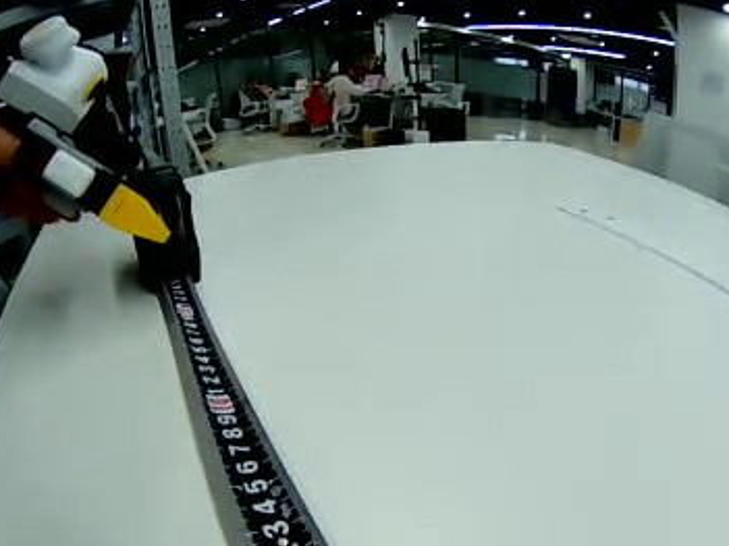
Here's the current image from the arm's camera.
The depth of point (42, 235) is 48.4 centimetres.
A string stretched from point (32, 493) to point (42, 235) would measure 48.3 centimetres.
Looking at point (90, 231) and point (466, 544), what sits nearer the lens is point (466, 544).
